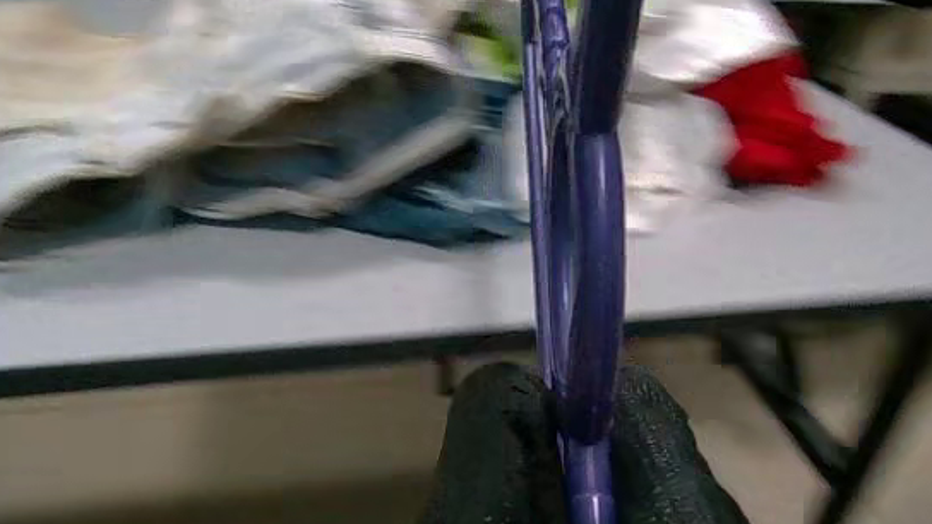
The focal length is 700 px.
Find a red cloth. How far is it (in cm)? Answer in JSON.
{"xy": [782, 144], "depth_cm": 45.4}
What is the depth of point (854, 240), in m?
0.42
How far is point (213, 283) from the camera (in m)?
0.34
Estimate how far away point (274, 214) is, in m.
0.39
